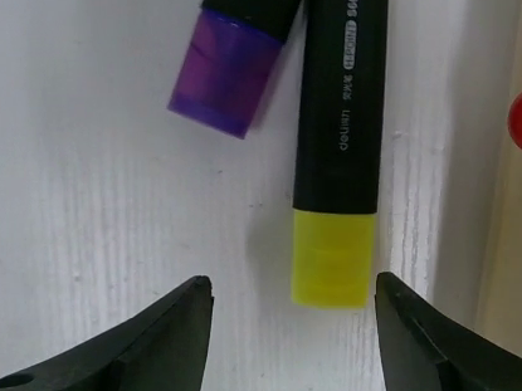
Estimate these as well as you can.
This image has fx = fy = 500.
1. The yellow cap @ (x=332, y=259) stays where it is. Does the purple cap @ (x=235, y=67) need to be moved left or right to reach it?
Right.
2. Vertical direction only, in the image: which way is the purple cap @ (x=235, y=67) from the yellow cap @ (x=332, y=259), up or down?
Up.
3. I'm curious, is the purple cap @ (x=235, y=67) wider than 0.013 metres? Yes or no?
Yes.
